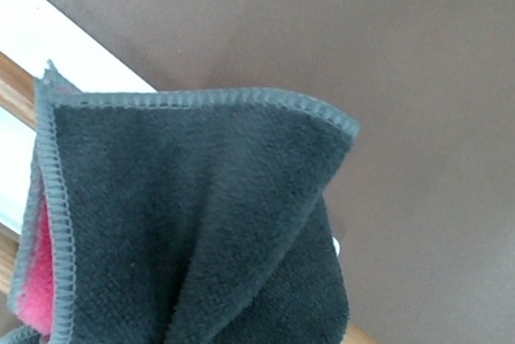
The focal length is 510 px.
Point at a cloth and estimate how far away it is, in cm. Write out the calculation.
Location: (177, 236)
Edges: (19, 246), (342, 278)
Span in pixels = sqrt((342 - 19)^2 + (278 - 246)^2) = 325 px
True span: about 10.6 cm
Depth = focal length * true span / span in pixels = 510 * 10.6 / 325 = 16.6 cm
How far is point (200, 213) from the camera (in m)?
0.157
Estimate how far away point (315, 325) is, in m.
0.164
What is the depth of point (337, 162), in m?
0.158
